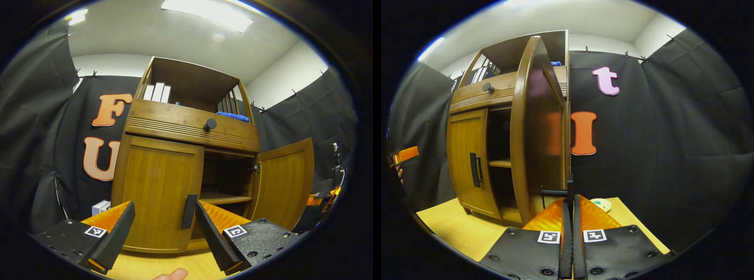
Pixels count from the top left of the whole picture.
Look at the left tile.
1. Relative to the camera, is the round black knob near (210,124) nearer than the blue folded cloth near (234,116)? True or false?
true
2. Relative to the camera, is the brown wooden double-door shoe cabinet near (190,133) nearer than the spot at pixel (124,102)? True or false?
true
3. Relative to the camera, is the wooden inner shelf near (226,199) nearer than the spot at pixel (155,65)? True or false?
true
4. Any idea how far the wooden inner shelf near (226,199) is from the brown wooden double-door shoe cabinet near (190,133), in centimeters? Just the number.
34.2
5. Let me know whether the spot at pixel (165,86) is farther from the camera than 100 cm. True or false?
false
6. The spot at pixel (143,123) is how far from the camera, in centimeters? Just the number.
37.3
